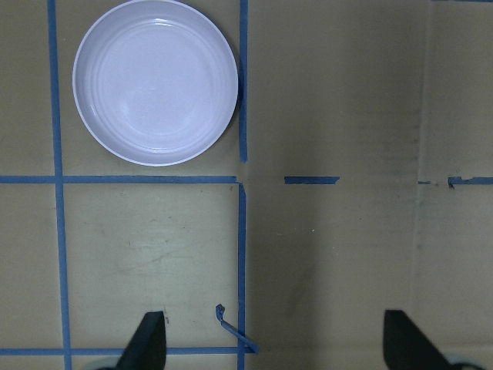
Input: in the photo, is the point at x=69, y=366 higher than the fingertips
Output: No
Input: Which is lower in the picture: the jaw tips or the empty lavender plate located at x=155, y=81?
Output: The jaw tips
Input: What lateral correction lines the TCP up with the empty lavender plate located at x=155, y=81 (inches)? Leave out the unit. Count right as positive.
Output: -5.2
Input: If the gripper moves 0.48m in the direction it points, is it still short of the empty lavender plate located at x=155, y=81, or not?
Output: No
